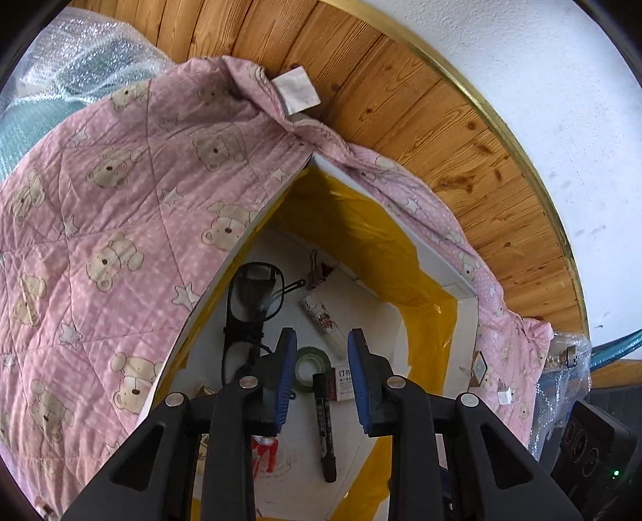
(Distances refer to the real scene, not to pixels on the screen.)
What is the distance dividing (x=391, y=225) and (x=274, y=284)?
0.418 feet

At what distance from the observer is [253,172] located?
0.280m

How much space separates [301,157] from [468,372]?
324 mm

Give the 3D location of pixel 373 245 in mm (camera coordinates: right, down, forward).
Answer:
(50, -26, 231)

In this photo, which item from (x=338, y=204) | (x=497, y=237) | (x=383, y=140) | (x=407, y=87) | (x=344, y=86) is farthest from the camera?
(x=497, y=237)

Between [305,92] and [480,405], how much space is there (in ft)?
1.120

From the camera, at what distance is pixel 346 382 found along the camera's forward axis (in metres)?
0.240

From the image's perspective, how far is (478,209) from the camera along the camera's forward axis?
1.119 feet

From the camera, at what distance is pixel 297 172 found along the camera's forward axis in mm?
168

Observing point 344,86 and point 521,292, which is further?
point 521,292

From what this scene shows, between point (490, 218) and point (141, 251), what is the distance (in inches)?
19.33

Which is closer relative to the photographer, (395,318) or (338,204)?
(338,204)

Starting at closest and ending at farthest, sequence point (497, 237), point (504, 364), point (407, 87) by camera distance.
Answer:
point (407, 87), point (497, 237), point (504, 364)

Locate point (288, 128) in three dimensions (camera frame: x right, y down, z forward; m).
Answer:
(-0.044, -0.193, 0.289)

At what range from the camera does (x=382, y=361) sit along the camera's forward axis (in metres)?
0.095

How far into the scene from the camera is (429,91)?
0.744 feet

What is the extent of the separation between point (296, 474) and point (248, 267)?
22.5cm

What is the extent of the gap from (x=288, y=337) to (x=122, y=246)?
0.195m

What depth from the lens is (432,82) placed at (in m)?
0.214

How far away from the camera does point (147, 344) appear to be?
17.1cm

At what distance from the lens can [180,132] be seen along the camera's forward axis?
23.5 centimetres

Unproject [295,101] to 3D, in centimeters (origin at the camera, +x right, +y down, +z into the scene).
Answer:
(-3.4, -22.3, 26.5)

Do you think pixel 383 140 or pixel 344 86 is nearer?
pixel 344 86
